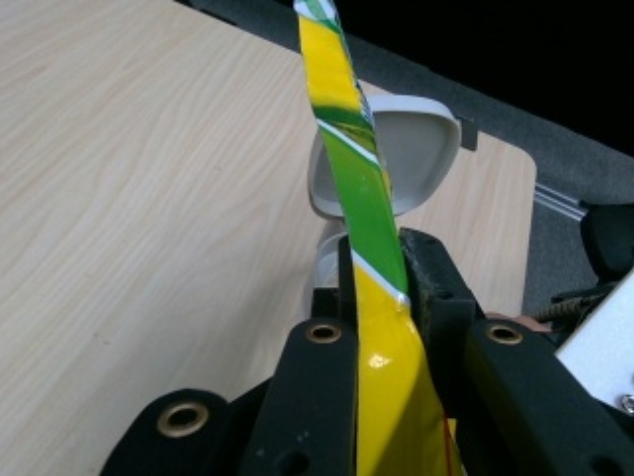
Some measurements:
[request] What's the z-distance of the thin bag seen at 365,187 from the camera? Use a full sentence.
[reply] Relative to the camera, the thin bag seen at 365,187 sits at a depth of 9.2 cm.
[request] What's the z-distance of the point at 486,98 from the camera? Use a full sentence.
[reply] Relative to the camera, the point at 486,98 sits at a depth of 149.2 cm.
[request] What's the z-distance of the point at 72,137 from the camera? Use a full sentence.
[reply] Relative to the camera, the point at 72,137 sits at a depth of 37.7 cm.
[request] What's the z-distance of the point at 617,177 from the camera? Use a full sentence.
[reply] Relative to the camera, the point at 617,177 sits at a depth of 144.4 cm.
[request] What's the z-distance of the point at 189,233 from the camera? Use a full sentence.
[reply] Relative to the camera, the point at 189,233 sits at a depth of 34.5 cm.
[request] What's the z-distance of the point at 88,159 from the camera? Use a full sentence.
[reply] Relative to the camera, the point at 88,159 sits at a depth of 36.7 cm.
